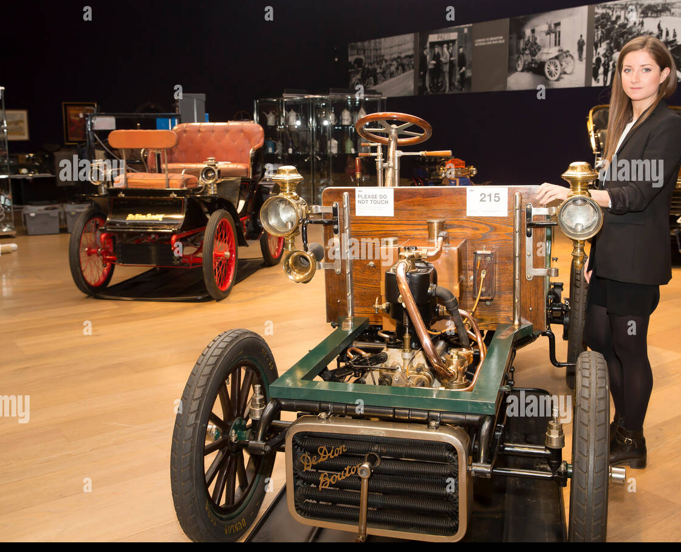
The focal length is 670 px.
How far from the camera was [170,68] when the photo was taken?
1116 centimetres

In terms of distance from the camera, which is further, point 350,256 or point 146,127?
point 146,127

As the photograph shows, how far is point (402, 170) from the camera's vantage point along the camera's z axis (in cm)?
1327

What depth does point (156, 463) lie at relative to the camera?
2667 millimetres

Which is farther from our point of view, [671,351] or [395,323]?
[671,351]

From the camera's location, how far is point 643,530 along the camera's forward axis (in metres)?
2.13

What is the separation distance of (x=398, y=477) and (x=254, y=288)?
417 cm

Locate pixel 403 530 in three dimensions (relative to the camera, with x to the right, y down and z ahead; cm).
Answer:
(17, 68, 179)

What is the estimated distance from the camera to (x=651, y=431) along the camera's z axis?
287 cm

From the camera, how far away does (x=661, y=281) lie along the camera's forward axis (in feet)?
7.63

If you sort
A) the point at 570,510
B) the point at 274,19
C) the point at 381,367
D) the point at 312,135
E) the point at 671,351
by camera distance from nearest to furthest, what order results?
the point at 570,510 < the point at 381,367 < the point at 671,351 < the point at 312,135 < the point at 274,19

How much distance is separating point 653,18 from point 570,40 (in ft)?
3.96

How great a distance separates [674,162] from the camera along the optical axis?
7.29 feet

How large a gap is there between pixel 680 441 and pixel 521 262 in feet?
3.65

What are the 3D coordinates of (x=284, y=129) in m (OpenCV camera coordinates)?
(-0.80, -2.10, 9.68)

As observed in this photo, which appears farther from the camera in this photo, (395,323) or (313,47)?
(313,47)

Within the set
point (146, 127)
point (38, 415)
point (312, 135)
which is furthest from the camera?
point (312, 135)

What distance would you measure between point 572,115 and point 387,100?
4.16 m

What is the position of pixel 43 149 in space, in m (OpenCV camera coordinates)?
(-4.66, -1.98, 10.67)

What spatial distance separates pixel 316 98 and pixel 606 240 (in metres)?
7.78

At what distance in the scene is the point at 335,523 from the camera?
1843mm

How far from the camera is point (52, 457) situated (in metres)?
2.74
